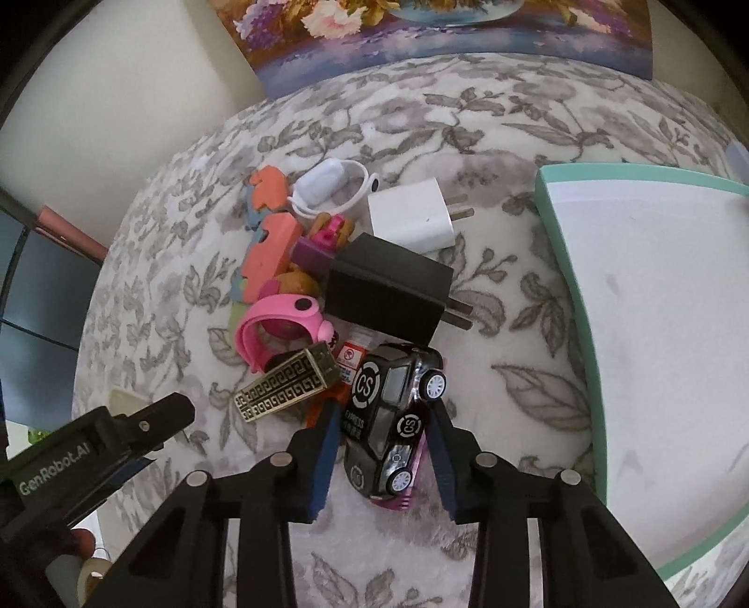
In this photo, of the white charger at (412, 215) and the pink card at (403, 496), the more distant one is the white charger.
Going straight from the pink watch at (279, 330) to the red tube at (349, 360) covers 4.6 centimetres.
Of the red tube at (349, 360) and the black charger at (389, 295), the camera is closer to the black charger.
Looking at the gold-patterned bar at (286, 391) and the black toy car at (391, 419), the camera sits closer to the black toy car.
